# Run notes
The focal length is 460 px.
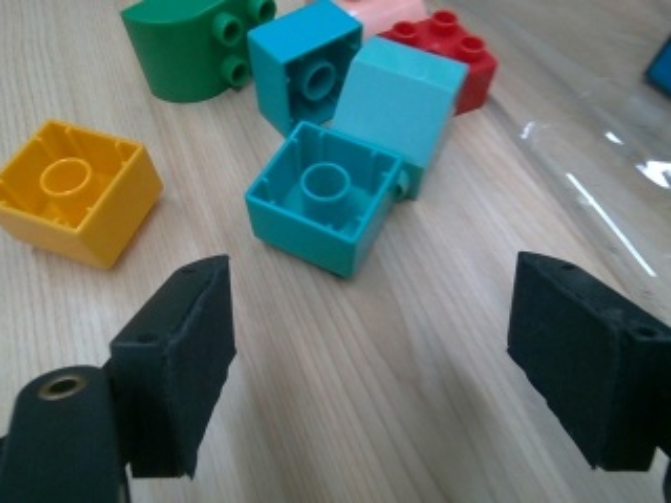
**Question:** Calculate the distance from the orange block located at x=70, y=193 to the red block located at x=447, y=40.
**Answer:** 12.9 centimetres

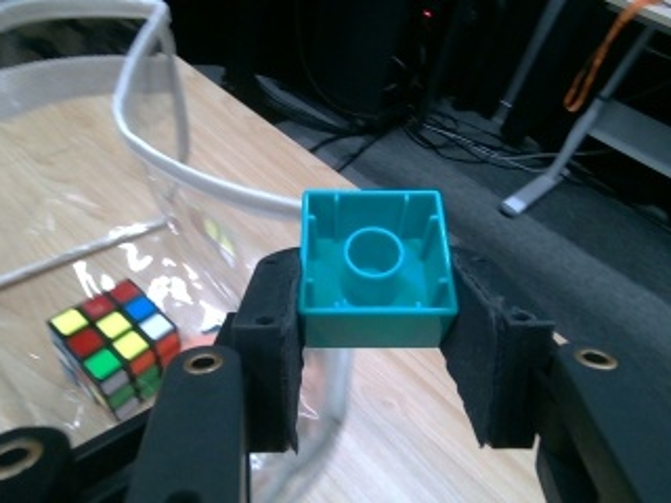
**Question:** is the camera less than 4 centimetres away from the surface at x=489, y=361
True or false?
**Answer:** false

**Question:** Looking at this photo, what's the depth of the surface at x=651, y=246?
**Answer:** 176.8 centimetres

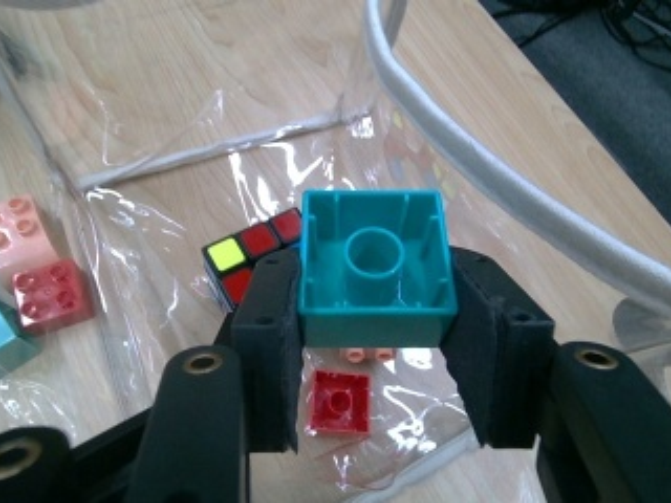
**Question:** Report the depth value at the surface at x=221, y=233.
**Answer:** 29.6 centimetres

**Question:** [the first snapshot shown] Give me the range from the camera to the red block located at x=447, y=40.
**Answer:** 15.8 centimetres

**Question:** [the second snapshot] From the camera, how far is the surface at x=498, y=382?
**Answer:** 7.3 centimetres

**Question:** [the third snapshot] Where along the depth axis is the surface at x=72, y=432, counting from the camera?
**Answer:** 23.6 centimetres

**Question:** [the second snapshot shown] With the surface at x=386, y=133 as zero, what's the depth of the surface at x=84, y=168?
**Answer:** -147.0 centimetres

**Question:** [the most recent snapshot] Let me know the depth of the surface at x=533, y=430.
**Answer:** 7.4 centimetres

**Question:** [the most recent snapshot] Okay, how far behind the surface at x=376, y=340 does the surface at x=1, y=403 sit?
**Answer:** 14.2 centimetres

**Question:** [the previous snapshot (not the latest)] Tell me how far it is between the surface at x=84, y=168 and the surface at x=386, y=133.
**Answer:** 159.8 centimetres

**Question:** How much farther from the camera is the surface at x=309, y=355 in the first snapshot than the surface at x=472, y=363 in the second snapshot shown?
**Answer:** 3.8 centimetres

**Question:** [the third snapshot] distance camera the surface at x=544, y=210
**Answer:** 9.3 centimetres

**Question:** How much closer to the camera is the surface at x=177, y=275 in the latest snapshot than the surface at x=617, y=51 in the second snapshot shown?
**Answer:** 135.0 centimetres

